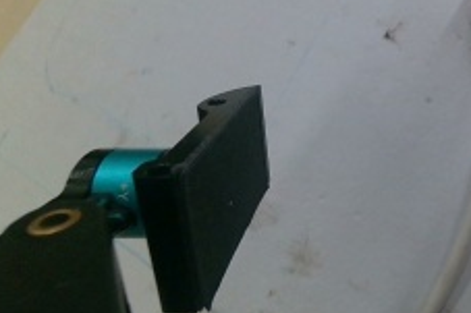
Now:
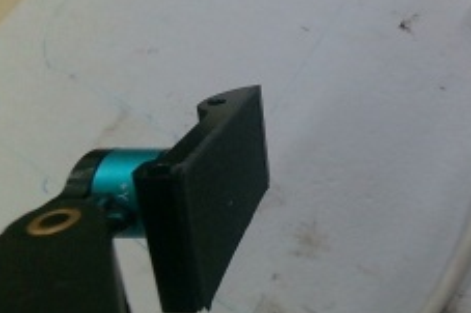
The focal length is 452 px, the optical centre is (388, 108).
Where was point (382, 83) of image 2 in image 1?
[369, 97]
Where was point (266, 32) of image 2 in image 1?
[254, 47]
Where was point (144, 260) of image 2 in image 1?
[150, 278]
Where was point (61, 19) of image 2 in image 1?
[60, 42]
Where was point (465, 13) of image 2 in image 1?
[451, 19]
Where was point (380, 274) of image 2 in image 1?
[370, 290]
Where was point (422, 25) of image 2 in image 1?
[406, 34]
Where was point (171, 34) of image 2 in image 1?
[163, 53]
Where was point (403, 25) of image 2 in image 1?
[388, 35]
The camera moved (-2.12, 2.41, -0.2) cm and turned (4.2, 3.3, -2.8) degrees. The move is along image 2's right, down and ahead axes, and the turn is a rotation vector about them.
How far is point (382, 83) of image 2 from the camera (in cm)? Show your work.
In image 1: (369, 97)
Lens distortion: small
Corrected for the turn = (369, 97) rotated by (-4.2, -3.3, 2.8) degrees = (343, 129)
Disparity in y = 129 - 83 = 46 px
Pixels from centre = 129 - 108 = 21 px
Depth = (focal length × move down - pixels from centre × move ahead) / disparity = (452 × 2.41 - 21 × (-0.2)) / 46 = (1089.32 - (-4.2)) / 46 = 1093.52 / 46 = 23.8 cm
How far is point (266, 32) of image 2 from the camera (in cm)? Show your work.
In image 1: (254, 47)
Lens distortion: small
Corrected for the turn = (254, 47) rotated by (-4.2, -3.3, 2.8) degrees = (229, 72)
Disparity in y = 72 - 32 = 40 px
Pixels from centre = 72 - 108 = -36 px
Depth = (focal length × move down - pixels from centre × move ahead) / disparity = (452 × 2.41 - (-36) × (-0.2)) / 40 = (1089.32 - 7.2) / 40 = 1082.12 / 40 = 27.1 cm
